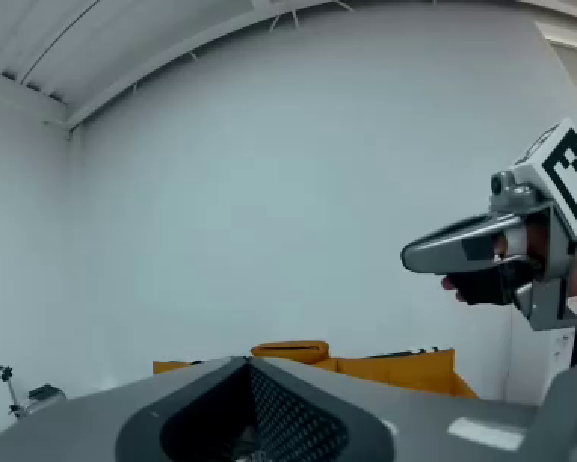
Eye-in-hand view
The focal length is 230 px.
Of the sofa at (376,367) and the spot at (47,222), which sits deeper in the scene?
That would be the spot at (47,222).
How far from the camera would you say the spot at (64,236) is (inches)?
Depth: 56.0 in.
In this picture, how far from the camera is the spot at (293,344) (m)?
I'd say 1.037 m.
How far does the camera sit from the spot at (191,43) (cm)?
129.0 cm, roughly.
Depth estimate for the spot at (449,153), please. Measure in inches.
It's about 46.5 in away.
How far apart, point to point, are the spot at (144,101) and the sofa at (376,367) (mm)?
About 2412 mm, straight-line.
